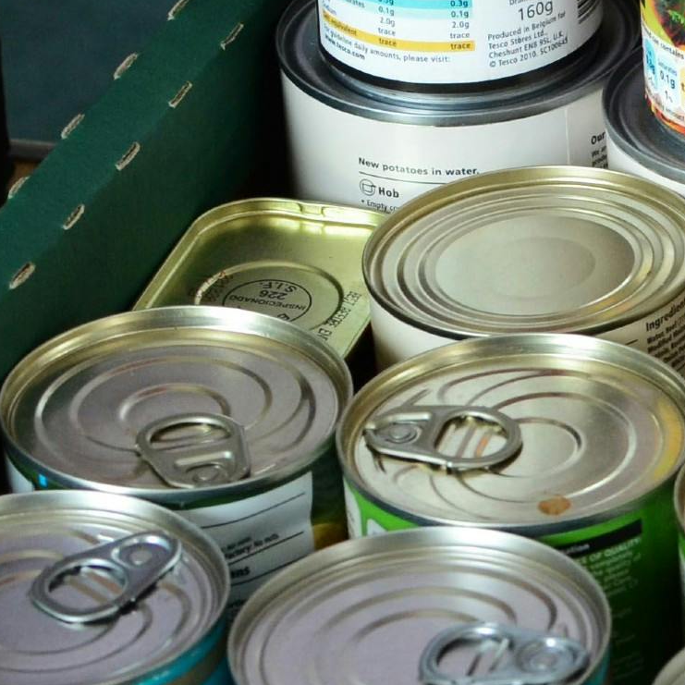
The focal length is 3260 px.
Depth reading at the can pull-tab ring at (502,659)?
0.640 m

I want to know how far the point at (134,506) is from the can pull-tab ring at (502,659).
0.099 m

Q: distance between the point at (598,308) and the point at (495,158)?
0.068 m

